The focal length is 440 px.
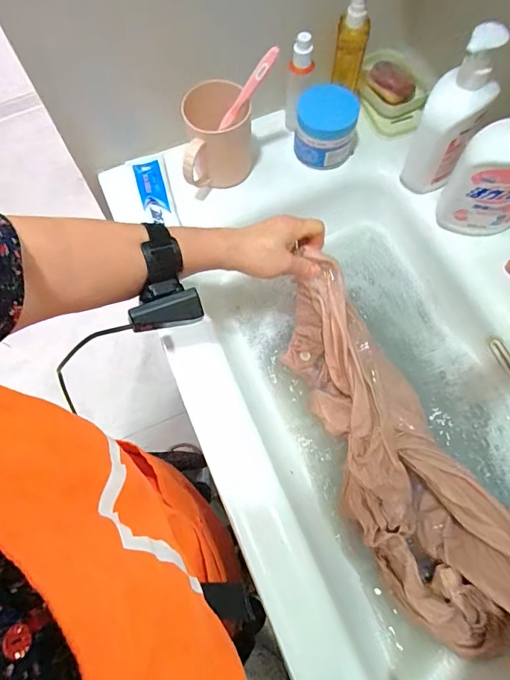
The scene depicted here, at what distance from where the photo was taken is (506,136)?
1.506 ft

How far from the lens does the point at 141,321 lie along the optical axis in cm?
41.9

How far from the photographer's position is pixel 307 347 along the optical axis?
58.5 cm

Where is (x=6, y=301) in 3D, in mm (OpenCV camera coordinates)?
(-170, -26, 297)

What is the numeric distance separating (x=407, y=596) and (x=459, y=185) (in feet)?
1.536

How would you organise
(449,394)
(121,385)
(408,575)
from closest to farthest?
(408,575) < (449,394) < (121,385)

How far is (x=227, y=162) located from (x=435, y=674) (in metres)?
0.640

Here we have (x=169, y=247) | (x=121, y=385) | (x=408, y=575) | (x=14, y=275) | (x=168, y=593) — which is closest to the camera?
(x=168, y=593)

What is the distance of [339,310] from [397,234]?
0.195m

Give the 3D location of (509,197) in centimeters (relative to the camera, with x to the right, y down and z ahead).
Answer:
(28.9, -16.2, 50.7)

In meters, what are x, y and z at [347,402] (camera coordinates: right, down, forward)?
(0.116, 0.078, 0.555)

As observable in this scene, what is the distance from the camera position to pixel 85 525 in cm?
21.4

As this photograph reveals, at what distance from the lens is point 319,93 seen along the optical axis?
0.574 metres

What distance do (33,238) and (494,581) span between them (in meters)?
0.523

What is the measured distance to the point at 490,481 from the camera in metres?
0.550

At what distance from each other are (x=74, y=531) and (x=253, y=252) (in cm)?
32.4

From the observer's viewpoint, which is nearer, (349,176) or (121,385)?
(349,176)

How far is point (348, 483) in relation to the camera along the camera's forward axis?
1.743 feet

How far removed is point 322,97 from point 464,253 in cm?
27.8

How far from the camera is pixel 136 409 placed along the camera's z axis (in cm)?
132.5

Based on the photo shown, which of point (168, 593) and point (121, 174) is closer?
point (168, 593)

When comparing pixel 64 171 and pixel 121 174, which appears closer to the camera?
pixel 64 171

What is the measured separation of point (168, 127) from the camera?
608mm
